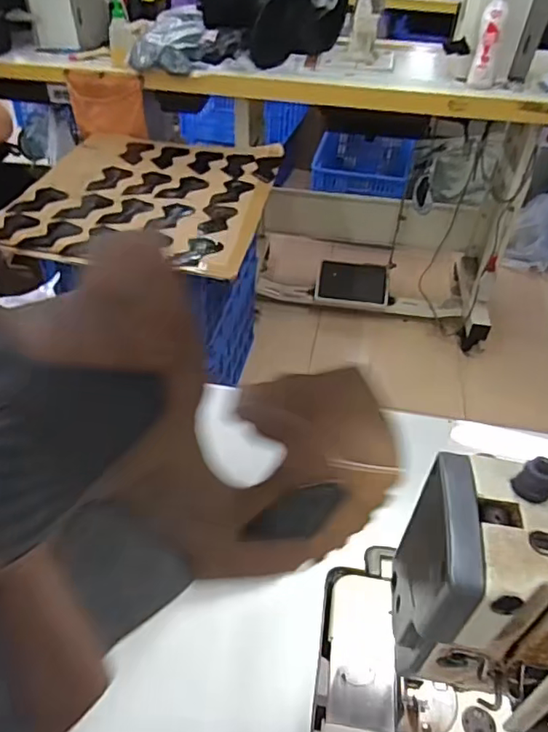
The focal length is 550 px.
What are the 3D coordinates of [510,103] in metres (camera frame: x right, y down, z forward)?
(0.577, -0.633, 1.452)

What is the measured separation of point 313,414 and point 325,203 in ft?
6.187

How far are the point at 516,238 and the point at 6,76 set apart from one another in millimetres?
1858

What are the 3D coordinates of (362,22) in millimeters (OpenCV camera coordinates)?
(224, -867, 1525)

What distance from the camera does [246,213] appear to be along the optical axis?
1305mm

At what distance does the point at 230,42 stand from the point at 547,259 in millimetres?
1629

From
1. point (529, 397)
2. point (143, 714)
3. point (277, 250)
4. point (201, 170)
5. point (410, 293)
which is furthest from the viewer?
point (277, 250)

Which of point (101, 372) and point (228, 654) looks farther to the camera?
point (228, 654)

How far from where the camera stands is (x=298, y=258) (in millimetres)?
2261

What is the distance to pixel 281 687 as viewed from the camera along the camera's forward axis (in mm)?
387

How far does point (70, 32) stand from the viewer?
164.4cm

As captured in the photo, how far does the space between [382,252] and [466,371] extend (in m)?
0.540

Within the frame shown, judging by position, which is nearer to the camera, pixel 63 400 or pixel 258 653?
pixel 63 400

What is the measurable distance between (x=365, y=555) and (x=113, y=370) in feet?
0.976

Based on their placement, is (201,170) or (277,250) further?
(277,250)

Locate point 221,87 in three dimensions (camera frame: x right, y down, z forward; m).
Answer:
(-0.141, -0.731, 1.555)

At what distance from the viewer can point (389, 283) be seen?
2.059 meters

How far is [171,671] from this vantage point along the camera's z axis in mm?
382

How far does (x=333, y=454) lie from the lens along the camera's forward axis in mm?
407

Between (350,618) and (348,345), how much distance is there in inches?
59.97

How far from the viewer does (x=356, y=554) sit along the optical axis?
0.479 meters

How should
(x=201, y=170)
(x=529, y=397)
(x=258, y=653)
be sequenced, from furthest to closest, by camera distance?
(x=529, y=397) → (x=201, y=170) → (x=258, y=653)

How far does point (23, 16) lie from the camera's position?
163.8cm
